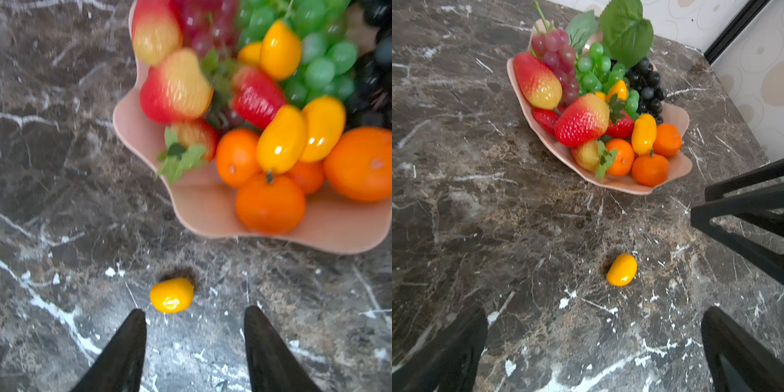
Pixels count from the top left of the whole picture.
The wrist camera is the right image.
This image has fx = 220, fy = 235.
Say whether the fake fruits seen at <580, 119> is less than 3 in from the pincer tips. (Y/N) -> N
